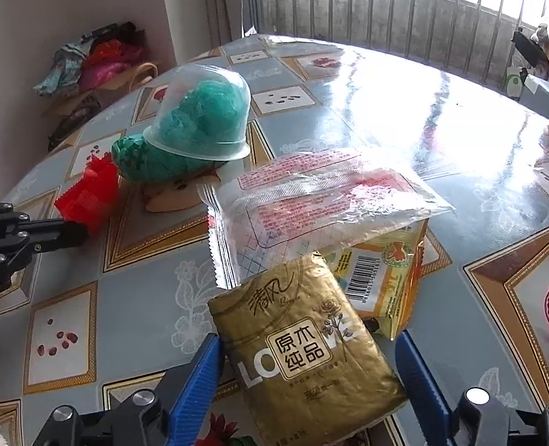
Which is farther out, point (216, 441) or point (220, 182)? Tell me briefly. Point (220, 182).
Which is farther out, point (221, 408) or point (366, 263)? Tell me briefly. Point (366, 263).
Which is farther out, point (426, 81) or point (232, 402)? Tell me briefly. Point (426, 81).
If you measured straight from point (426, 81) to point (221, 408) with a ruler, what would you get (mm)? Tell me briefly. It's about 414 mm.
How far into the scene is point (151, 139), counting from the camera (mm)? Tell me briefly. Roughly 197 mm.
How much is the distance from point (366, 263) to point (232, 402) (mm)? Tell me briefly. It comes to 89 mm.
